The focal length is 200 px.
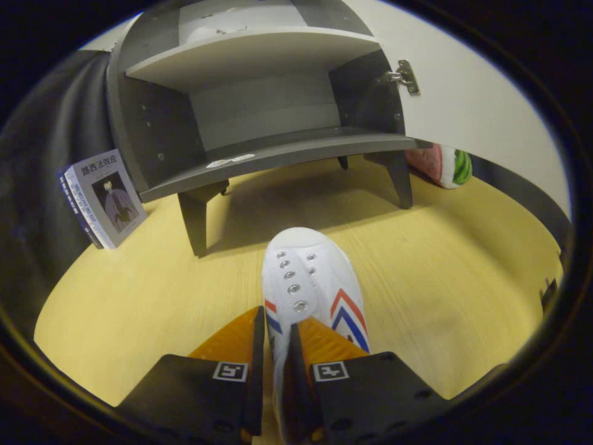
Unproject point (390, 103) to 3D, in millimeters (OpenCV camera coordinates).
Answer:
(149, -211, 235)

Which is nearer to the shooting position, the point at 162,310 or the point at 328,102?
the point at 162,310

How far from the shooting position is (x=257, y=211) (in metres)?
0.353

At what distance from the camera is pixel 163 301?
197mm

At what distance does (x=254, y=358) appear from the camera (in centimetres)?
7.5

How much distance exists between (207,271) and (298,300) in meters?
0.157

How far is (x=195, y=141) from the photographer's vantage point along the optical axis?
361 mm

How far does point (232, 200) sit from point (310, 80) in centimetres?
38.7

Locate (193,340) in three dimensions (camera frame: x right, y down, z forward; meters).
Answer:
(-0.103, 0.137, 0.152)

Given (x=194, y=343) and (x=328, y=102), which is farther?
(x=328, y=102)

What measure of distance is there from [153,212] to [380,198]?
0.560 metres

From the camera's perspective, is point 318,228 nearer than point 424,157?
Yes

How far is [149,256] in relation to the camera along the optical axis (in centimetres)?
28.5

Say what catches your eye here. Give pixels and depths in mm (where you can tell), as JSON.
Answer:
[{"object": "book", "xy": [102, 198]}, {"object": "desk", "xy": [454, 272]}, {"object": "shoe cabinet", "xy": [251, 105], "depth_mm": 386}, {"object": "metal hinge", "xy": [402, 77]}]

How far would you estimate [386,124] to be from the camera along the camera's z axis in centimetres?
27.6

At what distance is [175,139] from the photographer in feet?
0.879

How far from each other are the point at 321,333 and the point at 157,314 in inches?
8.03

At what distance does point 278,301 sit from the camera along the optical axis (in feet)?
0.451
